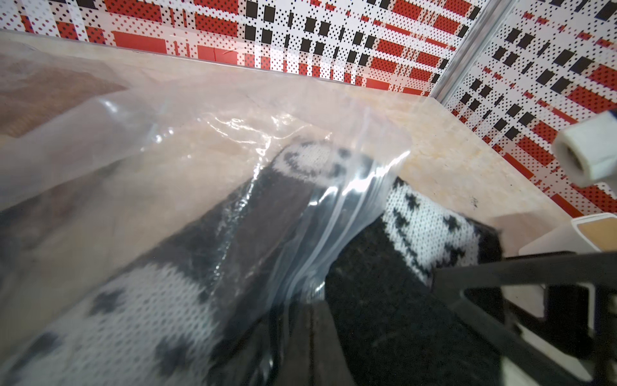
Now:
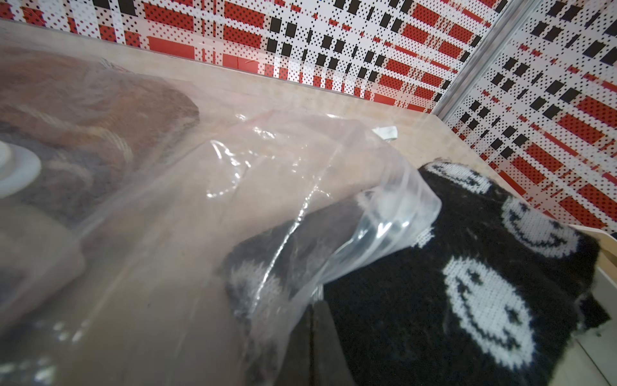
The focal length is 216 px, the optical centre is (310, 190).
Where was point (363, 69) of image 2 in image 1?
[353, 53]
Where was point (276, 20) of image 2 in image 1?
[251, 3]
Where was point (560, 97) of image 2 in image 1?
[570, 68]
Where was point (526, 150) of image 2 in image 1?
[533, 129]
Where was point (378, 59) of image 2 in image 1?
[368, 40]
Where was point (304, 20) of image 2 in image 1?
[283, 2]
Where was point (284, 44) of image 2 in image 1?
[264, 31]
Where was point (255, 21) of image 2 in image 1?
[229, 6]
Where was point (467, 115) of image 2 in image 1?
[467, 95]
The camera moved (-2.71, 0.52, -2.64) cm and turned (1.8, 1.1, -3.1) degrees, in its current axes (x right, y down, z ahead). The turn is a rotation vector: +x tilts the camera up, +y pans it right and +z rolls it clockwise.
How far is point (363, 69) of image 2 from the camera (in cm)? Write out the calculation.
In image 1: (353, 53)
Lens distortion: small, but non-square pixels can throw off triangulation
Depth by eye ~ 52.2 cm
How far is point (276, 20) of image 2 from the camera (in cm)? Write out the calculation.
In image 1: (251, 3)
Lens distortion: small, but non-square pixels can throw off triangulation
Depth by eye ~ 40.2 cm
